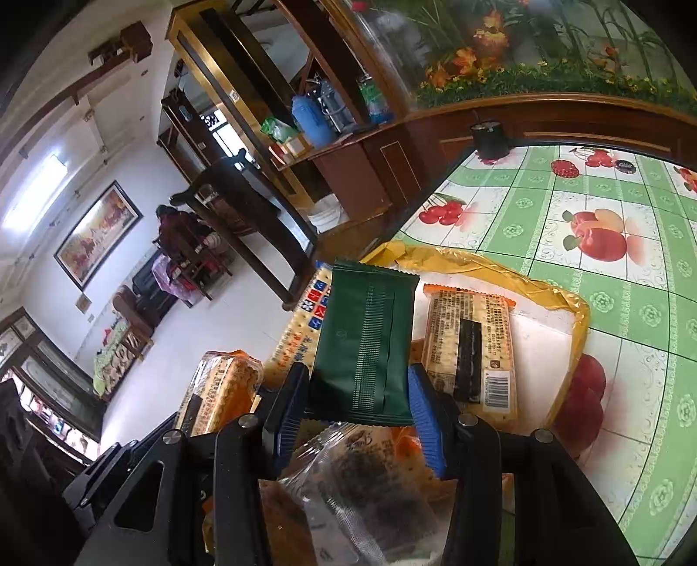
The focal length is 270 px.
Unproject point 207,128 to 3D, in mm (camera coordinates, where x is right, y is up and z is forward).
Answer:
(-1946, 2260, 2592)

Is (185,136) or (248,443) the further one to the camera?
(185,136)

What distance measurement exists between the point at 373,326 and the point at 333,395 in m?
0.039

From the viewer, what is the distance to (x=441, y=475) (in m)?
0.060

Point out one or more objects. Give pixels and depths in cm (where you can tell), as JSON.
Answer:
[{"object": "dark green packet", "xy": [365, 339], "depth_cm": 12.7}, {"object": "table cloth", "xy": [610, 304]}]

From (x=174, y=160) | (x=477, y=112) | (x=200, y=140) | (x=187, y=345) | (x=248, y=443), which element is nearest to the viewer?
(x=248, y=443)

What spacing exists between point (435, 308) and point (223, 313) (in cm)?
256.7

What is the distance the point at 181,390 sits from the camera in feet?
6.156

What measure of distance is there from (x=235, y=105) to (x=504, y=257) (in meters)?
2.125

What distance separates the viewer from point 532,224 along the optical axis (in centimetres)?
22.9

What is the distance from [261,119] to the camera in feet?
4.956

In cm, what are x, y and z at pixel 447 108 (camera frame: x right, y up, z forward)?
(39.0, 81.4, 87.6)

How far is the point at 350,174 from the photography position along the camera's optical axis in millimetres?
1368

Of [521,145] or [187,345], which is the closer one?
[521,145]

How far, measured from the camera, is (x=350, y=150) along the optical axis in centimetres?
121.1

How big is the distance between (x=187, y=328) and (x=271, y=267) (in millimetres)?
1299

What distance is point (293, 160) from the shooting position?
1588mm

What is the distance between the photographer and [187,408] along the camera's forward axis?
128mm
